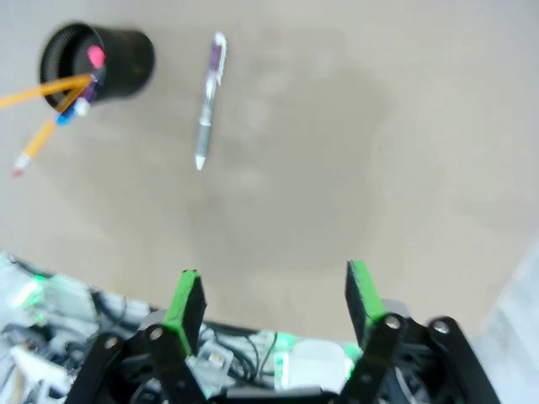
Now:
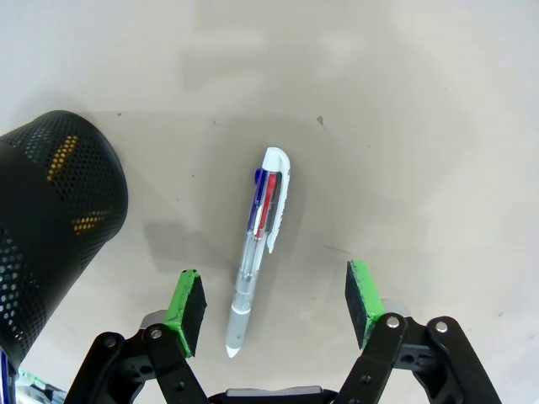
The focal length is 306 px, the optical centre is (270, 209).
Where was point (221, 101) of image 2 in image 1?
[200, 20]
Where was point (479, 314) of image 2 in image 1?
[360, 143]
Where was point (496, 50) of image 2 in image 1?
out of view
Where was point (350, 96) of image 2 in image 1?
[250, 14]
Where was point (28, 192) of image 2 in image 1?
[123, 38]
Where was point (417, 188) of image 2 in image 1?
[287, 51]
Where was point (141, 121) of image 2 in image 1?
[167, 31]
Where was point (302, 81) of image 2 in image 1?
[231, 10]
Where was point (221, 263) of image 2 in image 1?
[196, 97]
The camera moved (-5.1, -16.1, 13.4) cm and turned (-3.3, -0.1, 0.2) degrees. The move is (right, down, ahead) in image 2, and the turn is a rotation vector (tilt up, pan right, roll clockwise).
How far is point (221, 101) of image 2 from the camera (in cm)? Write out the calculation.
Match in image 1: (200, 20)
Lens distortion: too large to triangulate
Depth ≈ 11.6 cm
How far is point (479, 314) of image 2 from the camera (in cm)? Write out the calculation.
Match in image 1: (360, 143)
Lens distortion: too large to triangulate
Depth ≈ 16.9 cm
